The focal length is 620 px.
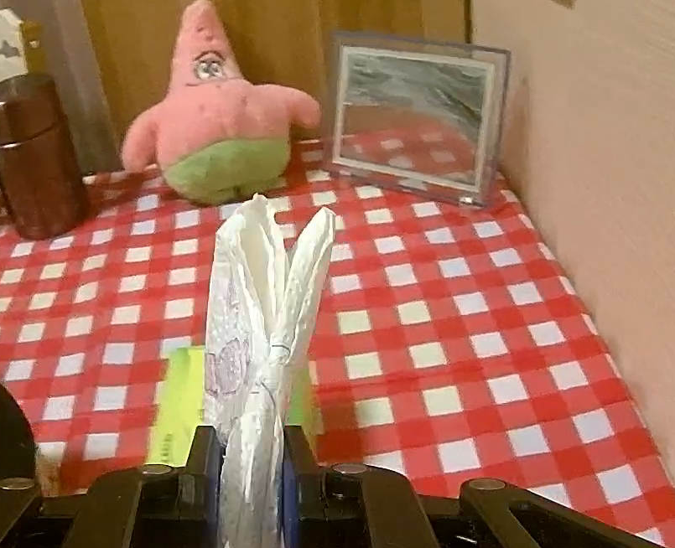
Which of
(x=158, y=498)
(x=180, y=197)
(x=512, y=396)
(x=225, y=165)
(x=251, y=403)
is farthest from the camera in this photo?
(x=180, y=197)

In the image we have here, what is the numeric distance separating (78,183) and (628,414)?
67.3 centimetres

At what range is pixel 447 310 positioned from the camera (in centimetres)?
56.8

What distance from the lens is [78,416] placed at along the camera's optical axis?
495 mm

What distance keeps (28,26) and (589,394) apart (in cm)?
119.7

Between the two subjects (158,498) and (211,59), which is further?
(211,59)

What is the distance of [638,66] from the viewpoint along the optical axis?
15.98 inches

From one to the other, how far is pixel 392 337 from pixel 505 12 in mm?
402

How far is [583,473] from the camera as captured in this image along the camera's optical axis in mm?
413

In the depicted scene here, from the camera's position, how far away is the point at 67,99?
1.392 m

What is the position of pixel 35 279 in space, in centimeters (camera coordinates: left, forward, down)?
(34.7, 66.6, 0.5)

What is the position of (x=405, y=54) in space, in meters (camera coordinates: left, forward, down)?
(-0.081, 0.676, -0.247)

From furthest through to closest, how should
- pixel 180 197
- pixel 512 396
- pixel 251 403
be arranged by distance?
pixel 180 197 → pixel 512 396 → pixel 251 403

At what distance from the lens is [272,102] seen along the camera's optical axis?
72.9 cm

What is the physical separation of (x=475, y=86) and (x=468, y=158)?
8.0cm

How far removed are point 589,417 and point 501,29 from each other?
1.512ft

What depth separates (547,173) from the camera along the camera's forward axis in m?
0.633

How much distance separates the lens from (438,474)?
0.427 metres

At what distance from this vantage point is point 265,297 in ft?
0.473

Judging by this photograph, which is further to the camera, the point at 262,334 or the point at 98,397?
the point at 98,397

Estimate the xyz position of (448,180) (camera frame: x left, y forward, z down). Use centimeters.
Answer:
(-12.7, 70.0, -10.5)

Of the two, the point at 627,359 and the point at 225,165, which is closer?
the point at 627,359

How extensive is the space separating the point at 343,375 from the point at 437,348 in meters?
0.084
